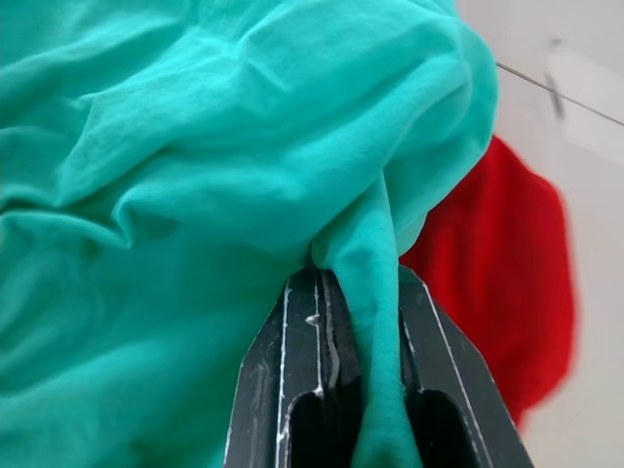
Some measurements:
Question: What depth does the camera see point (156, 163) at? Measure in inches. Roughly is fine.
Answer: 3 inches

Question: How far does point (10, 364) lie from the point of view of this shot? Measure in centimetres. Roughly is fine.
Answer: 9 centimetres

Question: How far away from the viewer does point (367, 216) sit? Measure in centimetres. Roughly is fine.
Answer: 8 centimetres

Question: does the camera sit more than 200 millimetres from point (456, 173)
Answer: no

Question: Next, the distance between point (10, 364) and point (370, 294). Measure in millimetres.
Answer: 88 millimetres

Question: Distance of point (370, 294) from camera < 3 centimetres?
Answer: no

